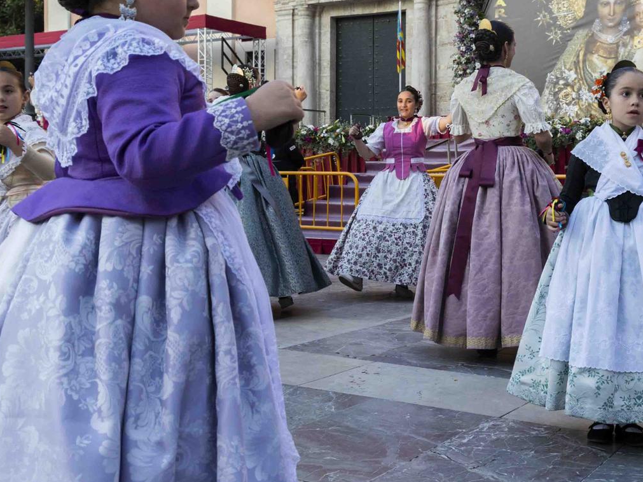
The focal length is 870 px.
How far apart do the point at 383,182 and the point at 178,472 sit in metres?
5.53

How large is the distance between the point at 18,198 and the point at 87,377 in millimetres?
2711

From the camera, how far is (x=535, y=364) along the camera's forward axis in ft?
11.3

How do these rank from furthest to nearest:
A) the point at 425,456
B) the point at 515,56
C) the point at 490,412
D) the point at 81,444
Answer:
the point at 515,56 → the point at 490,412 → the point at 425,456 → the point at 81,444

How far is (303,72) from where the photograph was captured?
713 inches

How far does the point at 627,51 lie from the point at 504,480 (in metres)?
11.8

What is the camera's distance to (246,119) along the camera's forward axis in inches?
61.2

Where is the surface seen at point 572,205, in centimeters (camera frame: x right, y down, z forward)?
(103, -14, 349)

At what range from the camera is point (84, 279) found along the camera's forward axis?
5.49ft

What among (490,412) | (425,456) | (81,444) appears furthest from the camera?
(490,412)

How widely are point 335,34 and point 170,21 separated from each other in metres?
16.7

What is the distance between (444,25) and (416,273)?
10.6 m

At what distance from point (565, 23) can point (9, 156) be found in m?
11.8

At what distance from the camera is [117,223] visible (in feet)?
5.53

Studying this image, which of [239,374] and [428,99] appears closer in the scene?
[239,374]

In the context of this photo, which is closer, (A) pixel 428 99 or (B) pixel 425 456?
(B) pixel 425 456

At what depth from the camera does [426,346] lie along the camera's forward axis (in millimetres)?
5259

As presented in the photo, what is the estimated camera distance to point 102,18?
1773mm

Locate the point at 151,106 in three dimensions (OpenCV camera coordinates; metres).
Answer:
(-0.30, -0.24, 1.62)

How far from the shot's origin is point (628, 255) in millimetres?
3246

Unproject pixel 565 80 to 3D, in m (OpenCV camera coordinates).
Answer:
(4.01, -2.65, 13.93)

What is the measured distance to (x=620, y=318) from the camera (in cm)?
320

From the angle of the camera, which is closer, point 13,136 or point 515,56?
point 13,136
